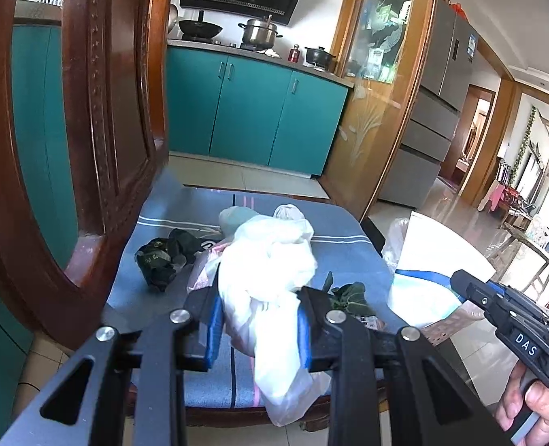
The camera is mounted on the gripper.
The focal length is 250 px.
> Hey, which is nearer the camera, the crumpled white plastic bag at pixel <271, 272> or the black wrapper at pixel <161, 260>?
The nearer one is the crumpled white plastic bag.
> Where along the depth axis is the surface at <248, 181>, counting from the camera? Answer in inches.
That's 60.8 inches.
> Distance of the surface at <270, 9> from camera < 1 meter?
no
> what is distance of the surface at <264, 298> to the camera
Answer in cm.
About 9.6 centimeters from the camera.
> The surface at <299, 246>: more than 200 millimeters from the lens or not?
no
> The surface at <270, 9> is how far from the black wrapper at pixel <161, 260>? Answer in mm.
About 2011 millimeters, straight-line.
